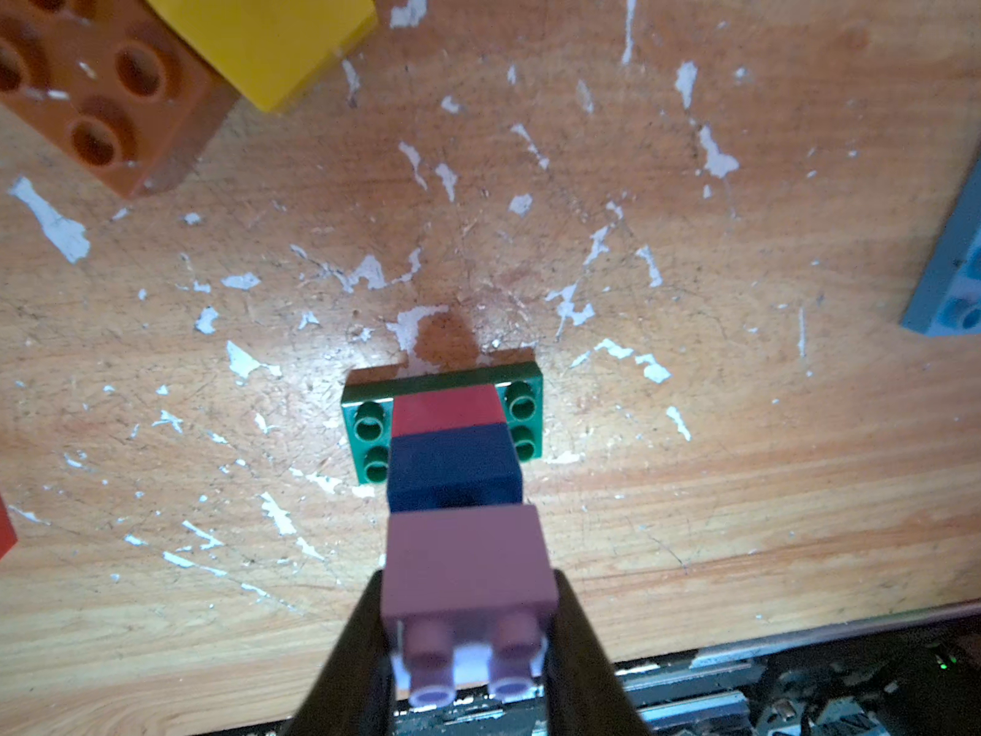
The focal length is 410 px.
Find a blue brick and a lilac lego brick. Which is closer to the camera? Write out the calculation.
Blue brick: at (450, 468), depth ≈ 10.0 cm
Lilac lego brick: at (471, 591), depth ≈ 7.5 cm
Depths: 7.5 < 10.0
Answer: lilac lego brick
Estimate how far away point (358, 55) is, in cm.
9.6
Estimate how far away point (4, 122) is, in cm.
9.3
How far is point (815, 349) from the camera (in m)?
0.15
